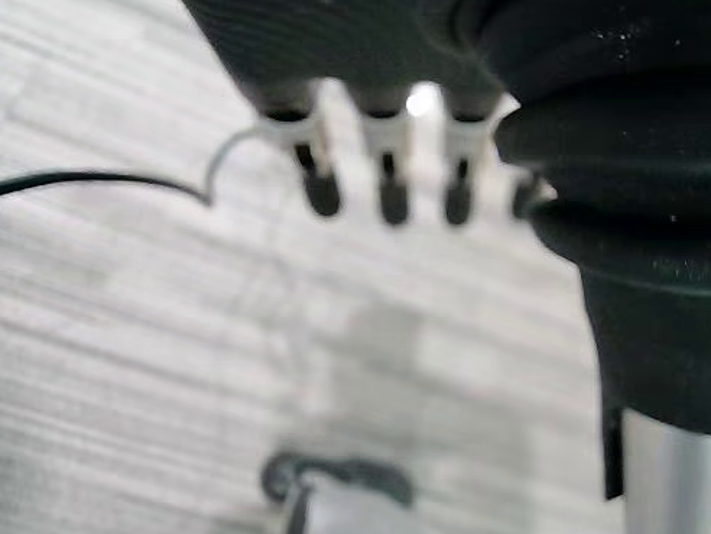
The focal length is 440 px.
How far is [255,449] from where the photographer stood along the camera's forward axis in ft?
1.718

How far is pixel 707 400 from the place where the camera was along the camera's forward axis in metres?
0.057

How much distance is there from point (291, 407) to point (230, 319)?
0.435 ft

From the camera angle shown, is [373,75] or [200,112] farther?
[200,112]

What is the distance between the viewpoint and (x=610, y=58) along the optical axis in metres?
0.055

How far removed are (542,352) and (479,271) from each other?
0.151m

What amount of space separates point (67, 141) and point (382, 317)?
0.440 meters

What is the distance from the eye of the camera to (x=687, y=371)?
0.190ft

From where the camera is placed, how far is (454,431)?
55.8cm

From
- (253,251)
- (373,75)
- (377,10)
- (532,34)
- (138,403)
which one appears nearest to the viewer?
(532,34)

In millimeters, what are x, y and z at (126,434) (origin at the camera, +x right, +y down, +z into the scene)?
(-255, 190, 513)

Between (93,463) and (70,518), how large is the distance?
0.190 ft

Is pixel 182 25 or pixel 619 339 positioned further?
pixel 182 25

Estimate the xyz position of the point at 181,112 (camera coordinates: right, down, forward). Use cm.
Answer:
(-22.2, -19.8, 62.5)

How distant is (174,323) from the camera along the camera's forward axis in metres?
0.551

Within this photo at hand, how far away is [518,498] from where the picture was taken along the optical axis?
545mm

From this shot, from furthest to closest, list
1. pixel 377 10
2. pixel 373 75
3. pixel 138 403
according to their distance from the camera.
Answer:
pixel 138 403 > pixel 373 75 > pixel 377 10

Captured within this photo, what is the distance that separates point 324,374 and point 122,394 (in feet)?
0.744

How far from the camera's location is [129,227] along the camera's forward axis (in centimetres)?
57.6

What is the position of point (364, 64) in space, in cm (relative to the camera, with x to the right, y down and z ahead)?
(0.3, -4.4, 10.2)

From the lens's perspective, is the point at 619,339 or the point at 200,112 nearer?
the point at 619,339

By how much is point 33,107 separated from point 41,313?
0.254 meters

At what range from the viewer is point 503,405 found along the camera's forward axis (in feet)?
1.890
